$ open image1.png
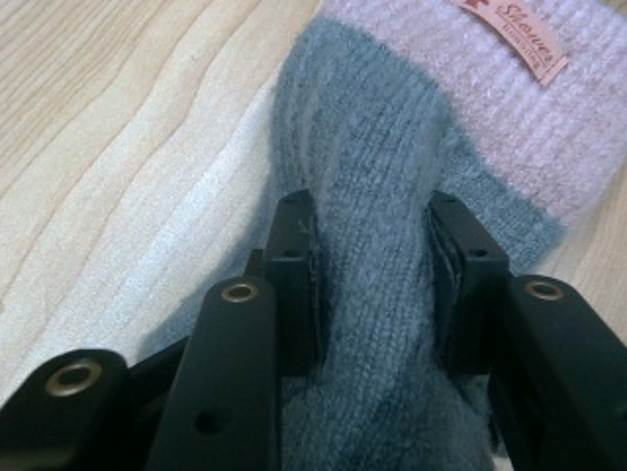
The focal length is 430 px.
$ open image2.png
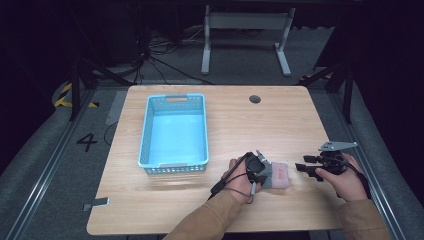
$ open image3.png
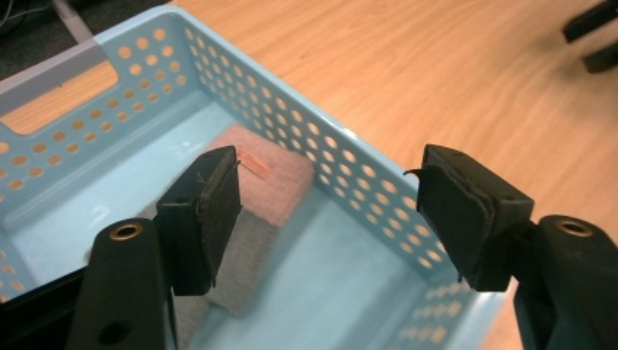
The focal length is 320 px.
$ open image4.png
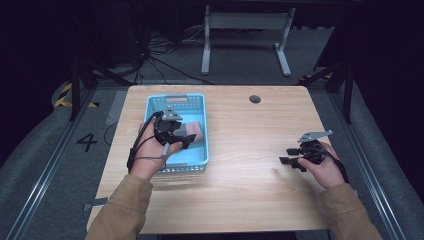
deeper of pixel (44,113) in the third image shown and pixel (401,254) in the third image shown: pixel (44,113) in the third image shown
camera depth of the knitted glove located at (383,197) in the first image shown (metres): 0.087
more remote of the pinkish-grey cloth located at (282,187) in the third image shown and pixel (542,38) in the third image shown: pixel (542,38) in the third image shown
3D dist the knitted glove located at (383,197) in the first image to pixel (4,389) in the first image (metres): 0.103
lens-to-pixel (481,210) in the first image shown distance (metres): 0.102
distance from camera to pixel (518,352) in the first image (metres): 0.065
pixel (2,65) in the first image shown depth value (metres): 0.139
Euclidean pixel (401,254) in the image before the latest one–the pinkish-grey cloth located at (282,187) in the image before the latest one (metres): 0.098
